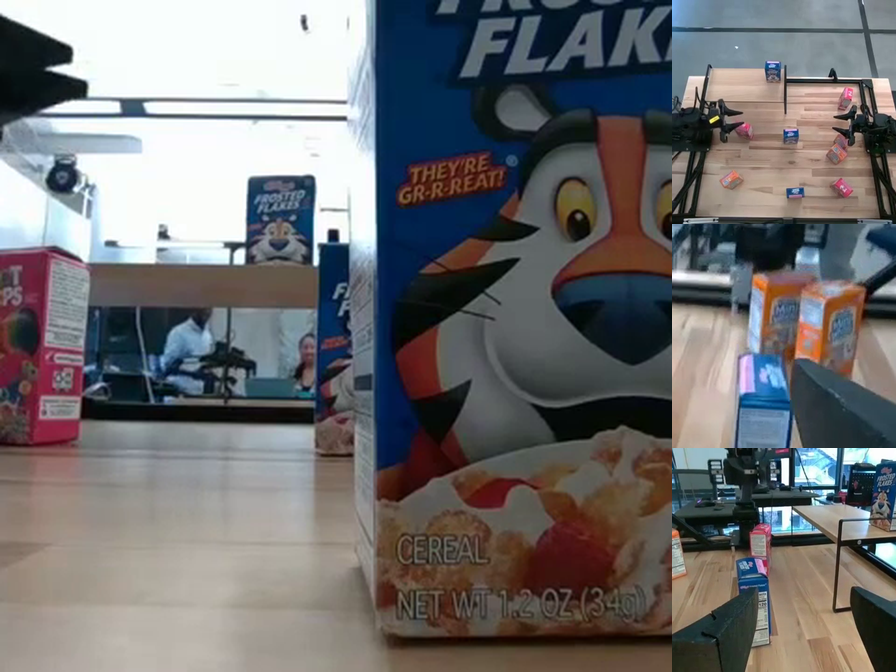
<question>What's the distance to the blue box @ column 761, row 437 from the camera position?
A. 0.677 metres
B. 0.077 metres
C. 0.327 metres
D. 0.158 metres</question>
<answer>C</answer>
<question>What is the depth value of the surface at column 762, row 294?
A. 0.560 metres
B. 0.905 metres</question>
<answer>A</answer>
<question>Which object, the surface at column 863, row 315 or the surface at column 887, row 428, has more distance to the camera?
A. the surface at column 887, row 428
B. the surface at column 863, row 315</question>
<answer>B</answer>
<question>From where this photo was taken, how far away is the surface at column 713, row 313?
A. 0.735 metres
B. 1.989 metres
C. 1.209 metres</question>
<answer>A</answer>
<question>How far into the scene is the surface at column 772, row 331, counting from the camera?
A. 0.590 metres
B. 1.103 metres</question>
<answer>A</answer>
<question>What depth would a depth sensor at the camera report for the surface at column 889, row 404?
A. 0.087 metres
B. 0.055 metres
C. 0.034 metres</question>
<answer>A</answer>
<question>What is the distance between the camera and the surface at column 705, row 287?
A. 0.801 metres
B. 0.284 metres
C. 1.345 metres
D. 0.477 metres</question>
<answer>A</answer>
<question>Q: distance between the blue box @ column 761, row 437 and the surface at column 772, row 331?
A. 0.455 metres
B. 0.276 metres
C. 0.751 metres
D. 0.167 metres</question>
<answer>B</answer>
